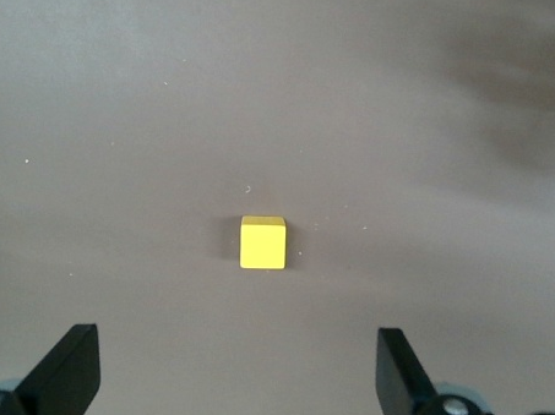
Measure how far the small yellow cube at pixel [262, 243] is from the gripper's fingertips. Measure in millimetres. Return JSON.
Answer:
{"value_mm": 362}
